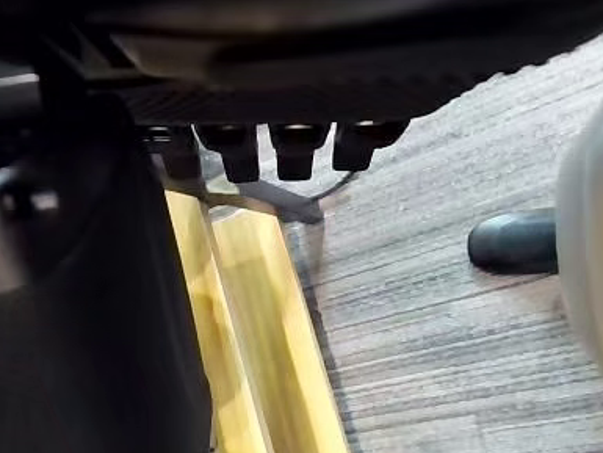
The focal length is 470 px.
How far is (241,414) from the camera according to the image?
1.095 ft

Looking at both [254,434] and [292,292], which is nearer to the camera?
[254,434]

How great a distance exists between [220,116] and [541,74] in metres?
0.57

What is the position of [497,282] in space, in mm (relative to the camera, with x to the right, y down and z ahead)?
(216, 63, 548)

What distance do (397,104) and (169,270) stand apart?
41 millimetres

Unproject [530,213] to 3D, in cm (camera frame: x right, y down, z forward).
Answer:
(24.4, -1.3, 53.8)

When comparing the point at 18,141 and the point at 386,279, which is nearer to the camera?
the point at 18,141

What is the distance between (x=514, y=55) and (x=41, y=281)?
0.183ft

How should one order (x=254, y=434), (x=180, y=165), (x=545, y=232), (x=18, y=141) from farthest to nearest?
(x=545, y=232), (x=254, y=434), (x=180, y=165), (x=18, y=141)

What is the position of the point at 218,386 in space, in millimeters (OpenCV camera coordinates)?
(-60, 118, 338)

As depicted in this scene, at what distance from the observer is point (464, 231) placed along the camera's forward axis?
0.56 m

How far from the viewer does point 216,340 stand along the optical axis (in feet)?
1.12

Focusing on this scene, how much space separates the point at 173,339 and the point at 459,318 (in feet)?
1.78

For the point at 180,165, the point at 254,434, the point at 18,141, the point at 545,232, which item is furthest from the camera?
the point at 545,232

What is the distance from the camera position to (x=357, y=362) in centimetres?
58.5

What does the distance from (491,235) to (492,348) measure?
0.410 feet

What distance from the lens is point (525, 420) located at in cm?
52.8

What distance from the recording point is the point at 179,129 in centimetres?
8.4

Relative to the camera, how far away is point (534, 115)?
21.54 inches

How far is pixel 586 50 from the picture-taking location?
535mm

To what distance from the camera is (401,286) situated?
57.8 centimetres

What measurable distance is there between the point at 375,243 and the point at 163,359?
54.5 centimetres

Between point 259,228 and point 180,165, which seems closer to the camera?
point 180,165
